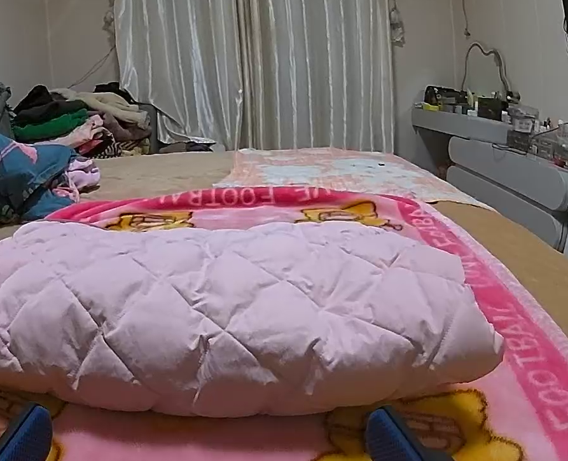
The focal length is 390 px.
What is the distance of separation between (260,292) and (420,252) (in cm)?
15.9

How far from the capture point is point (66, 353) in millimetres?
257

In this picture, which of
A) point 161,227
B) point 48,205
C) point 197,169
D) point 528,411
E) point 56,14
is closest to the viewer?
point 528,411

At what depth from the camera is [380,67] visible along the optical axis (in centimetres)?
282.0

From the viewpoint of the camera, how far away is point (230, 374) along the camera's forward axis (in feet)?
0.838

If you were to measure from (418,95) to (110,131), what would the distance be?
92.63 inches

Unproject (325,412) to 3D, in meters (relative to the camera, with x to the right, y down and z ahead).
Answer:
(0.039, 0.149, 0.300)

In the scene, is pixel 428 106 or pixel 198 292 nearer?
pixel 198 292

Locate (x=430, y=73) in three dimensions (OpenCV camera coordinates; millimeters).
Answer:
(1250, -1325, 2903)

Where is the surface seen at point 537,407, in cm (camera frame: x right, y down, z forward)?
(25.4, 14.9, 28.9)

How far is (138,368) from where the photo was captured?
254 millimetres

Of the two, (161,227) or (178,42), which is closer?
(161,227)

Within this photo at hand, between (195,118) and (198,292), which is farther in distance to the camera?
(195,118)

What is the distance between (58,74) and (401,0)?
9.372 feet

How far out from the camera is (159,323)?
0.271 meters

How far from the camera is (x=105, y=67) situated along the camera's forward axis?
2.731 metres

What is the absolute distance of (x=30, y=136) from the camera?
6.525 feet

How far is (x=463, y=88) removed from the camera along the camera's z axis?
9.235 ft

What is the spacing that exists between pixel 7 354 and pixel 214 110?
2.869 m

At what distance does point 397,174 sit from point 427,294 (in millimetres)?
1145

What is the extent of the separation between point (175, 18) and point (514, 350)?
3060mm

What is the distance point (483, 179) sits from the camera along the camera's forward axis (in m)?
2.005

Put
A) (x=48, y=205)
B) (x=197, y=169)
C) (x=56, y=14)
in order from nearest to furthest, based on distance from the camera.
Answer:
1. (x=48, y=205)
2. (x=197, y=169)
3. (x=56, y=14)
